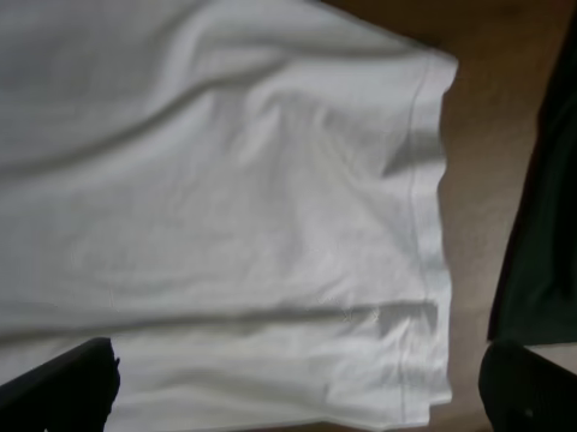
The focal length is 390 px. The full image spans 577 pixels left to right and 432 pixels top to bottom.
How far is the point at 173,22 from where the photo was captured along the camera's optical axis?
239 mm

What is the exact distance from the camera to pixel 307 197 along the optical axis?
267 mm

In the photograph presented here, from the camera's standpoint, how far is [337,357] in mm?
297

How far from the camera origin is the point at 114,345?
0.960ft

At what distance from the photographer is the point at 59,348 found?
293 mm

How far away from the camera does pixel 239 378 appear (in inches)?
11.83

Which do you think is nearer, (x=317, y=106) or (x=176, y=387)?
(x=317, y=106)

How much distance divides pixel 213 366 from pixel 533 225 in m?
0.256

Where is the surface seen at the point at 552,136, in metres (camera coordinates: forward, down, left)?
(0.254, -0.053, -0.176)

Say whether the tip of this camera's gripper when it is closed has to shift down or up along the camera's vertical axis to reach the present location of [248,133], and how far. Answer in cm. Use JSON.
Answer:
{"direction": "up", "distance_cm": 8.8}

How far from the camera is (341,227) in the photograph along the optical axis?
27.2 centimetres

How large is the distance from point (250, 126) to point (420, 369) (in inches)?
8.76

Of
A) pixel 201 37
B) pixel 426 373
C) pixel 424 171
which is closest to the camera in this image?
pixel 201 37

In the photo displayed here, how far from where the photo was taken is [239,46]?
0.243 m

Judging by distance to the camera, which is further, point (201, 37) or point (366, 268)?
point (366, 268)

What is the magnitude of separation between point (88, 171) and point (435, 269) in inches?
9.85

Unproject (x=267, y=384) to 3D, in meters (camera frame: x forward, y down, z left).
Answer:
(0.302, 0.131, 0.016)

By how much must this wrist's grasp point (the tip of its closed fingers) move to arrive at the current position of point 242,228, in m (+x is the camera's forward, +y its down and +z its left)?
(0.177, -0.026, 0.034)

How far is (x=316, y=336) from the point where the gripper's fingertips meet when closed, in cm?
20.6

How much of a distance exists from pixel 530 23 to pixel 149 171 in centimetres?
26.3

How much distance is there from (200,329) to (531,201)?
25.4 centimetres

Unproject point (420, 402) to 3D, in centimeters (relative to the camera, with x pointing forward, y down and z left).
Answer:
(30.7, 14.9, -10.5)

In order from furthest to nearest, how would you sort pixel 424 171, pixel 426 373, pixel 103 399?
pixel 426 373, pixel 424 171, pixel 103 399

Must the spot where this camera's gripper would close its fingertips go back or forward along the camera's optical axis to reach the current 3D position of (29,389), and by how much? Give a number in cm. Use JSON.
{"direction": "back", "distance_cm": 2.7}

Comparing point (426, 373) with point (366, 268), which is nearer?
point (366, 268)

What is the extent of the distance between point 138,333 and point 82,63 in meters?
0.189

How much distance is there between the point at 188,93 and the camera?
0.250 metres
